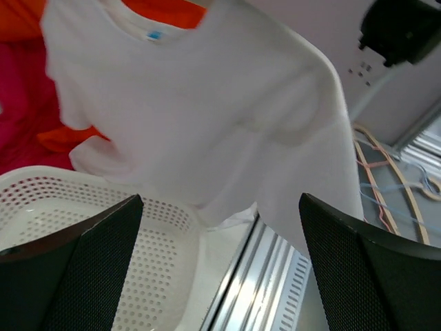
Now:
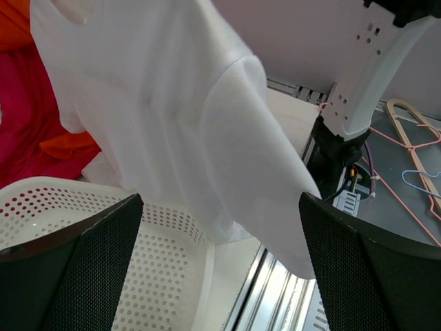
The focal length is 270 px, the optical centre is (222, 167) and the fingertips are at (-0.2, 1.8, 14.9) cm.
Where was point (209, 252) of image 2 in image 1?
[201, 247]
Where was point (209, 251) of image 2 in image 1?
[201, 245]
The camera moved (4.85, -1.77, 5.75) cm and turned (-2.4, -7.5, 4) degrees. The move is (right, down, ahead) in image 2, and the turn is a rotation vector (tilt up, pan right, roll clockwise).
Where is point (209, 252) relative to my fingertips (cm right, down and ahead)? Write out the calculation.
Same point in image 1: (201, 247)
Lens distortion: small
Corrected for the turn = (201, 247) rotated by (2.4, 7.5, -4) degrees = (242, 235)
Shift in x = 242 - 209 = 33 px
Pixels from centre = 242 - 222 = 20 px
Depth = (focal length * move right - pixels from centre * move ahead) / shift = (270 * 4.85 - 20 * 5.75) / 33 = (1309.5 - 115) / 33 = 1194.5 / 33 = 36.2 cm
Right of the camera = (x - centre x) * depth / focal length = (209 - 222) * 36.2 / 270 = -1.7 cm
Down from the camera = (y - centre y) * depth / focal length = (252 - 167) * 36.2 / 270 = 11.4 cm
From the fingertips = (right, down, depth) - fingertips = (-1.7, 11.4, 36.2) - (-0.2, 1.8, 14.9) = (-1.5, 9.6, 21.3) cm
Between the fingers? no
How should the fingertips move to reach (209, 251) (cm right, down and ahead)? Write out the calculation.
Same point in image 1: (201, 245)
Lens distortion: small
Corrected for the turn = (201, 245) rotated by (2.4, 7.5, -4) degrees = (241, 233)
Shift in x = 241 - 209 = 32 px
Pixels from centre = 241 - 222 = 19 px
Depth = (focal length * move right - pixels from centre * move ahead) / shift = (270 * 4.85 - 19 * 5.75) / 32 = (1309.5 - 109.25) / 32 = 1200.25 / 32 = 37.5 cm
Right of the camera = (x - centre x) * depth / focal length = (209 - 222) * 37.5 / 270 = -1.8 cm
Down from the camera = (y - centre y) * depth / focal length = (251 - 167) * 37.5 / 270 = 11.7 cm
From the fingertips = (right, down, depth) - fingertips = (-1.8, 11.7, 37.5) - (-0.2, 1.8, 14.9) = (-1.6, 9.9, 22.6) cm
Between the fingers? no
